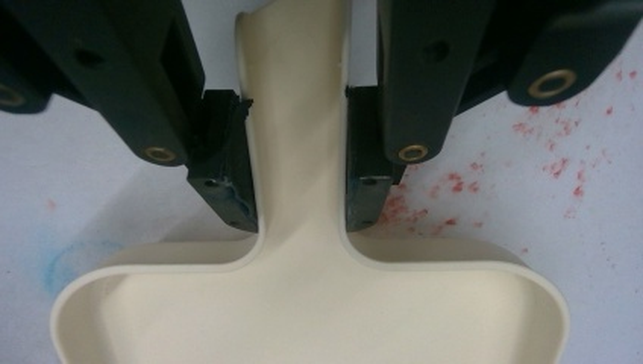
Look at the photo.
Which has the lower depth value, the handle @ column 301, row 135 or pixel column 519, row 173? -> The handle @ column 301, row 135.
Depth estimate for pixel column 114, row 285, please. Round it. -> Approximately 12 cm.
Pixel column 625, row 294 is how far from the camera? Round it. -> Approximately 15 cm.
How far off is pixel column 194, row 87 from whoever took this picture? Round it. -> Approximately 8 cm.
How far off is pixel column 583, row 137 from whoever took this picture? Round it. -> Approximately 14 cm.
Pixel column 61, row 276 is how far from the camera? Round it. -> Approximately 14 cm.
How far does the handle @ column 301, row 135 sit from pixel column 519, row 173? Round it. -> Approximately 10 cm.
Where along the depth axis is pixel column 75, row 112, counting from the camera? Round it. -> Approximately 13 cm.
